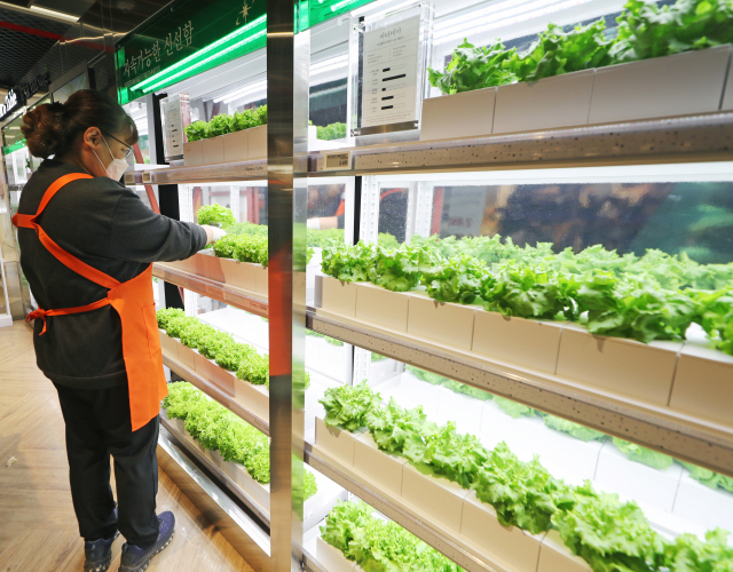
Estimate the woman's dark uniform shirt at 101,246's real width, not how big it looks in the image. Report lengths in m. 0.581
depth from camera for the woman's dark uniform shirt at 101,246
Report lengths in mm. 1237
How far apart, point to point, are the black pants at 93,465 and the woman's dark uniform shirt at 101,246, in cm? 74.4
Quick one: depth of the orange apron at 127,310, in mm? 1335
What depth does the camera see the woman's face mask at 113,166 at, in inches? 55.2
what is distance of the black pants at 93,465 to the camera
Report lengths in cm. 148.3
